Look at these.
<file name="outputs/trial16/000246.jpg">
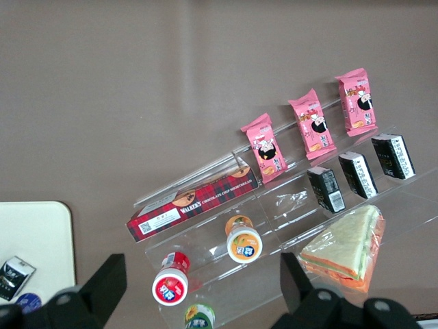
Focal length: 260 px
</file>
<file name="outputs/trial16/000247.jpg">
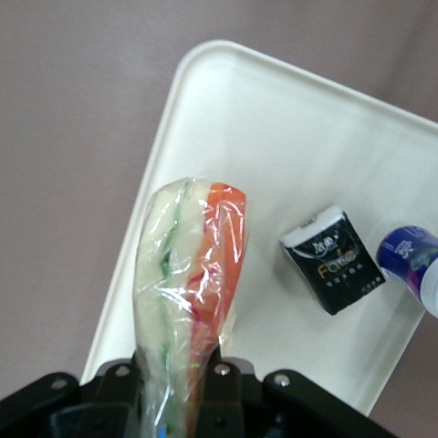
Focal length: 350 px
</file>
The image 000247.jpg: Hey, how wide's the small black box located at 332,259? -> 0.051m
